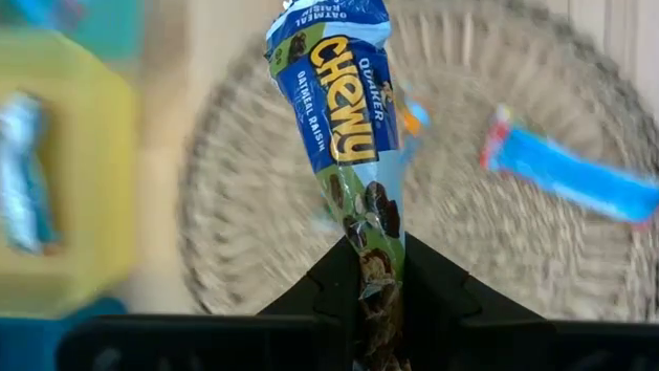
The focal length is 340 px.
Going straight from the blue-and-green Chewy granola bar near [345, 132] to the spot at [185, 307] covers 249 millimeters.
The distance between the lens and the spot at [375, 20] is 87 millimeters.
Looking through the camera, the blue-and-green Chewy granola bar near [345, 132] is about 80 millimeters away.
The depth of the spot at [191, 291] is 269 millimeters.
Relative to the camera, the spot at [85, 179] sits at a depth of 279 millimeters.
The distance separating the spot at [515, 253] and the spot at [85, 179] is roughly 348 millimeters.
